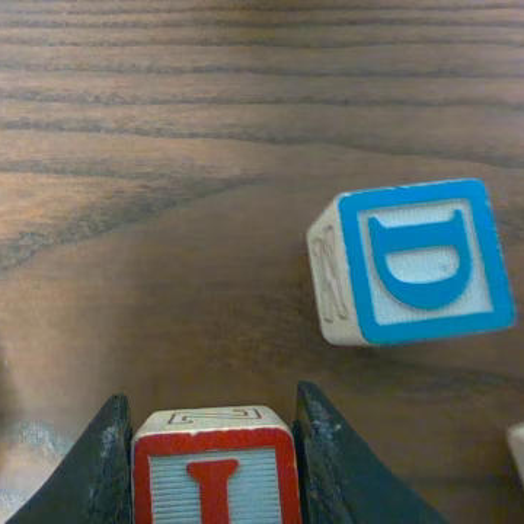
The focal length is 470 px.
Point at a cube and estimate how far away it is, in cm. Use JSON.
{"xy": [213, 465], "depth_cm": 8.0}
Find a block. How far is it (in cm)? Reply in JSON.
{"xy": [411, 281], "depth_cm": 9.1}
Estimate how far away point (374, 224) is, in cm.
9.3
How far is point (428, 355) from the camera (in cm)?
11.9
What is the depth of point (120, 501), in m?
0.080
